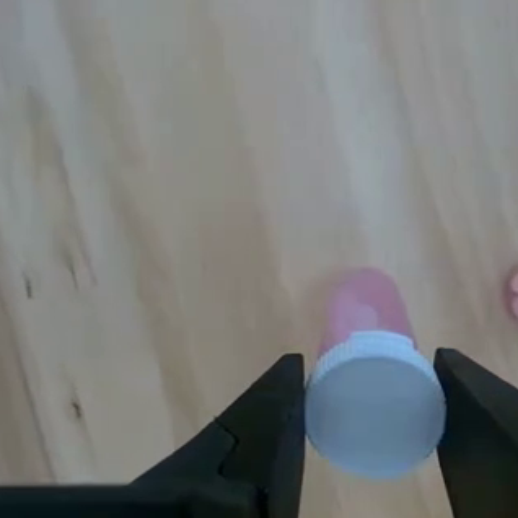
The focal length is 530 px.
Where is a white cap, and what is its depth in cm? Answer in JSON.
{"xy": [373, 390], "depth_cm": 9.1}
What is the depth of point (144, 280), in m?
0.17
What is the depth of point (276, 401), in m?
0.08
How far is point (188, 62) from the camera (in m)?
0.16
